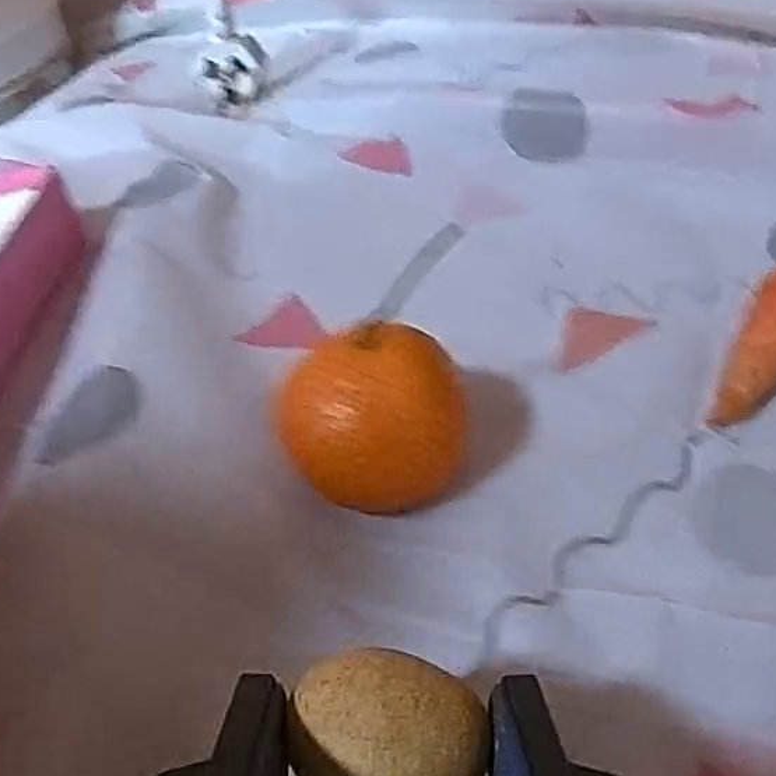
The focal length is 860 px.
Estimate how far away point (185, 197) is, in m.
0.275
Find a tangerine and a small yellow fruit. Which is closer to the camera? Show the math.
Tangerine: at (369, 417), depth ≈ 16.9 cm
Small yellow fruit: at (385, 738), depth ≈ 11.0 cm
Depths: 11.0 < 16.9
Answer: small yellow fruit
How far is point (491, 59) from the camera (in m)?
0.351
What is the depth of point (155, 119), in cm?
30.5
